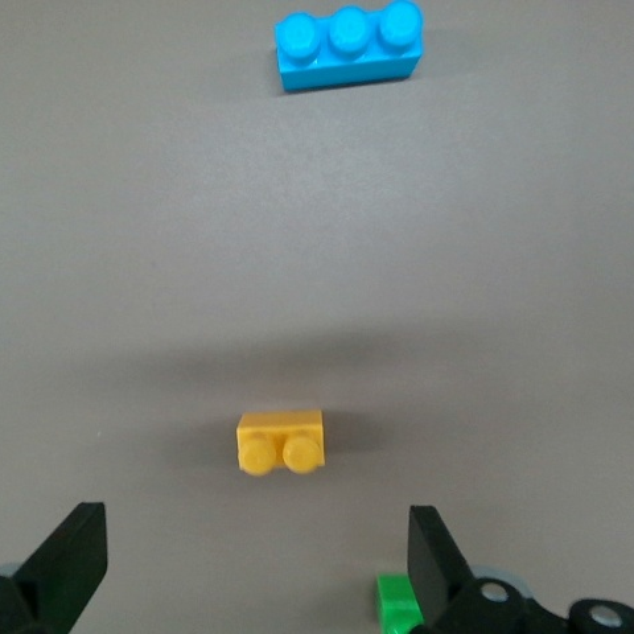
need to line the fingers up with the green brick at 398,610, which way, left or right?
right

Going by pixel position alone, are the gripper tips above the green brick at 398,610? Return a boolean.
true

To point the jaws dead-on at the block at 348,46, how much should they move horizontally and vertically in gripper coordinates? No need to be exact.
0.05 m right / 0.22 m up

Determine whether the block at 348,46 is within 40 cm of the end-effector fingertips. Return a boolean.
true

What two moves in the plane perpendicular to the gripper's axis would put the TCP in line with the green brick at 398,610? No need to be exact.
0.09 m right / 0.17 m down

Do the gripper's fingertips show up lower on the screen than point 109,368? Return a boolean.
true

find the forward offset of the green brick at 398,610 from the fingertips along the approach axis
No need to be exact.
0.21 m

